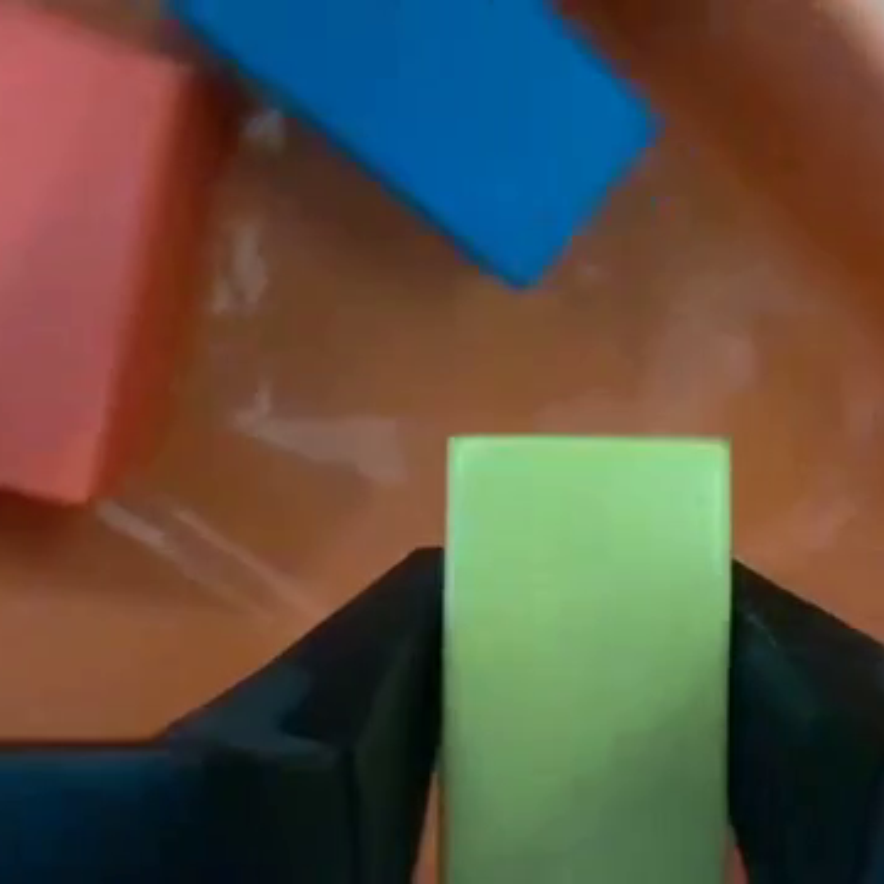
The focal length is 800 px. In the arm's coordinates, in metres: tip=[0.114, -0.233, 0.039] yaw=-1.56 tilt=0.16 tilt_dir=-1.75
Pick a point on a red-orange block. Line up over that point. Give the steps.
Red-orange block: pixel (65, 148)
Spot straight below the gripper: (572, 587)
Error right in the picture ≈ -0.062 m
Error up in the picture ≈ 0.058 m
Picture right, in the arm's axes = (cos(yaw), sin(yaw)) = (cos(-1.56), sin(-1.56)) = (0.011, -1.000)
Picture up, in the arm's axes = (-sin(yaw), cos(yaw)) = (1.000, 0.011)
Move = error right · picture right + error up · picture up = -0.062 · (0.011, -1.000) + 0.058 · (1.000, 0.011) = (0.057, 0.063) m
New position = tip + move = (0.114, -0.233) + (0.057, 0.063) = (0.171, -0.170) m
Distance to move = √(0.057² + 0.063²) = 0.085 m
Lined up already (within 0.02 m)? 0.085 ≥ 0.02, so no
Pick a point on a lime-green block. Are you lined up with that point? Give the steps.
Lime-green block: pixel (588, 516)
Spot straight below the gripper: (572, 587)
Error right in the picture ≈ -0.005 m (as if seen from straight overhead; perspective puts the point's pixel right of the landing spot)
Error up in the picture ≈ 0.022 m
Picture right, in the arm's axes = (cos(yaw), sin(yaw)) = (cos(-1.56), sin(-1.56)) = (0.011, -1.000)
Picture up, in the arm's axes = (-sin(yaw), cos(yaw)) = (1.000, 0.011)
Move = error right · picture right + error up · picture up = -0.005 · (0.011, -1.000) + 0.022 · (1.000, 0.011) = (0.022, 0.005) m
New position = tip + move = (0.114, -0.233) + (0.022, 0.005) = (0.136, -0.228) m
Distance to move = √(0.022² + 0.005²) = 0.023 m
Lined up (within 0.02 m)? 0.023 ≥ 0.02, so no
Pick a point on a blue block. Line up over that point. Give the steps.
Blue block: pixel (457, 89)
Spot straight below the gripper: (572, 587)
Error right in the picture ≈ -0.012 m
Error up in the picture ≈ 0.064 m
Picture right, in the arm's axes = (cos(yaw), sin(yaw)) = (cos(-1.56), sin(-1.56)) = (0.011, -1.000)
Picture up, in the arm's axes = (-sin(yaw), cos(yaw)) = (1.000, 0.011)
Move = error right · picture right + error up · picture up = -0.012 · (0.011, -1.000) + 0.064 · (1.000, 0.011) = (0.064, 0.013) m
New position = tip + move = (0.114, -0.233) + (0.064, 0.013) = (0.178, -0.220) m
Distance to move = √(0.064² + 0.013²) = 0.065 m
Lined up already (within 0.02 m)? 0.065 ≥ 0.02, so no
